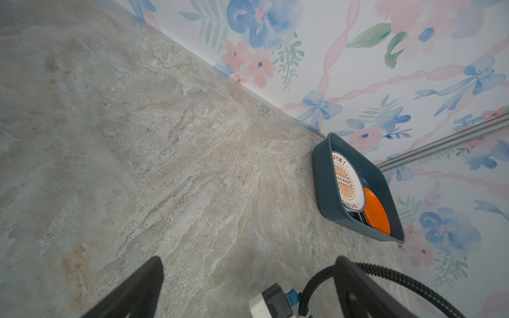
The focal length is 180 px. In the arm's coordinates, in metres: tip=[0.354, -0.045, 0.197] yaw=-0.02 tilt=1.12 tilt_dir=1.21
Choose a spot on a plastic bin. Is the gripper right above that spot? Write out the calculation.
Plastic bin: pixel (325, 187)
Where the gripper would land: (167, 271)
Error right in the picture ≈ 0.328 m
Error up in the picture ≈ 0.176 m
Picture right, in the arm's axes = (cos(yaw), sin(yaw)) = (cos(-0.02), sin(-0.02)) = (1.000, -0.020)
Picture up, in the arm's axes = (-sin(yaw), cos(yaw)) = (0.020, 1.000)
Move = error right · picture right + error up · picture up = 0.328 · (1.000, -0.020) + 0.176 · (0.020, 1.000) = (0.332, 0.169) m
Target = tip + move = (0.354, -0.045) + (0.332, 0.169) = (0.686, 0.124) m
Distance to move = √(0.332² + 0.169²) = 0.373 m
Lined up (within 0.02 m)? 0.373 ≥ 0.02, so no
